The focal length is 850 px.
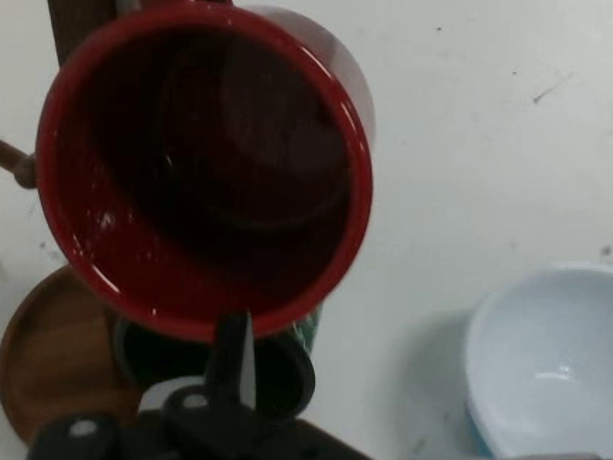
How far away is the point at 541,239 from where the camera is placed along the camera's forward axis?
1.812 ft

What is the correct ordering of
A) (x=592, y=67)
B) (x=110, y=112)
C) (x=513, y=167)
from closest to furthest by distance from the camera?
(x=110, y=112), (x=513, y=167), (x=592, y=67)

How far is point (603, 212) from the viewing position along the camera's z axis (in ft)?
1.884

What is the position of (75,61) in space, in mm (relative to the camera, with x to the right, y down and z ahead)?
(-62, -45, 229)

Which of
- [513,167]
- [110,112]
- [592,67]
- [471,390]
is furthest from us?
[592,67]

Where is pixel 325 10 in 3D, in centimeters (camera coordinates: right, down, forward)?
(1.5, -17.4, 67.5)

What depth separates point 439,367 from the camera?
483mm

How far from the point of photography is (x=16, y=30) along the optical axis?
2.014 ft

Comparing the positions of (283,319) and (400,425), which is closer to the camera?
(283,319)

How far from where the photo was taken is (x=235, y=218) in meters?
0.313

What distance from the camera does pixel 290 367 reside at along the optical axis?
0.356 m

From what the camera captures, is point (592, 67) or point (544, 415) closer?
point (544, 415)

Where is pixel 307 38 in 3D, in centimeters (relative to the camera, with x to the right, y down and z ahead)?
(0.0, -5.3, 23.4)

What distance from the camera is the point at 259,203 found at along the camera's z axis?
31.1cm

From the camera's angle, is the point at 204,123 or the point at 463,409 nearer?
the point at 204,123

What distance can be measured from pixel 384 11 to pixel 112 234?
0.466m

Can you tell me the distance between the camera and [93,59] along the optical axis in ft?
0.751

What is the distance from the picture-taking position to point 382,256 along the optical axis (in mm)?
528

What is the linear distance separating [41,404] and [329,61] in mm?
267

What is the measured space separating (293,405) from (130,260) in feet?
0.430

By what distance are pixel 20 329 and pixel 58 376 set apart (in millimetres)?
34

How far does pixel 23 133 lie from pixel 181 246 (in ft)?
1.003

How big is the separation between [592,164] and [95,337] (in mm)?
362
